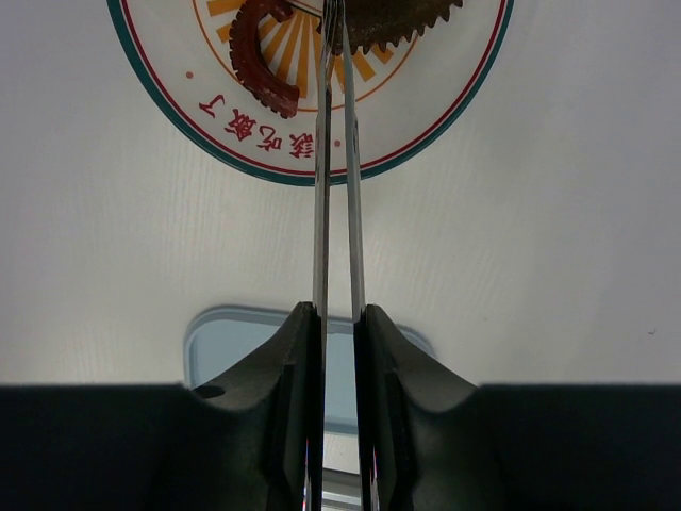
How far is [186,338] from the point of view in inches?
12.09

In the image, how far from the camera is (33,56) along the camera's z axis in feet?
0.78

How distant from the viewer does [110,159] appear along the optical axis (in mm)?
258

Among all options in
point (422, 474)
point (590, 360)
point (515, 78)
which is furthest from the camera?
point (590, 360)

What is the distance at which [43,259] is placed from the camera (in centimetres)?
28.7

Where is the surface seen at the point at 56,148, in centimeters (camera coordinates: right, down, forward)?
(-17.9, -6.9, 25.6)

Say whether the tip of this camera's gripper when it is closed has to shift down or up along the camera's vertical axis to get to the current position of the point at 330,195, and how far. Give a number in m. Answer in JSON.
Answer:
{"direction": "up", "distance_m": 0.059}

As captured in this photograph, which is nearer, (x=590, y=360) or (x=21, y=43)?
(x=21, y=43)

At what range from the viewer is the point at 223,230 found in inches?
10.77

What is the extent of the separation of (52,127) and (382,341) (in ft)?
0.85

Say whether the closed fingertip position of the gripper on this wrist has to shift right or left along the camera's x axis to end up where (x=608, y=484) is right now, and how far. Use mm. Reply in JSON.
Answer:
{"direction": "right", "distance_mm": 20}

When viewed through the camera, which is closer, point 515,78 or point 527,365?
point 515,78

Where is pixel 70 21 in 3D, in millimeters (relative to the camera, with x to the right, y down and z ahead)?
(-152, -132, 228)

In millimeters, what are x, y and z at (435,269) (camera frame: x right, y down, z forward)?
(61, 7, 278)

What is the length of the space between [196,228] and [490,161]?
0.624 feet

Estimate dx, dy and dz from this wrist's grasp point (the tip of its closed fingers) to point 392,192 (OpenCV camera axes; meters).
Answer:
(0.031, -0.061, 0.110)

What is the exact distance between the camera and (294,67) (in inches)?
9.00

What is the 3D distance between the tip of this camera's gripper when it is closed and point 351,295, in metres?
0.14

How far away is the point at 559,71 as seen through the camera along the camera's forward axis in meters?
0.23

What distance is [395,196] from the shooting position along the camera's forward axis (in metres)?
0.26

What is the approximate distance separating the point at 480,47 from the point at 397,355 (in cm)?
18.1

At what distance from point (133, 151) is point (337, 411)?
235 millimetres

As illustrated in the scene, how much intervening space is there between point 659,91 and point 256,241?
252 millimetres

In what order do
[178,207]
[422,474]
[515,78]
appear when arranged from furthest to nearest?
[178,207], [515,78], [422,474]

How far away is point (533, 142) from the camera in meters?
0.24

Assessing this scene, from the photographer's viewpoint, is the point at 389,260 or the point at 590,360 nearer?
the point at 389,260

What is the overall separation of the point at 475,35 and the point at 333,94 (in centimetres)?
7.9
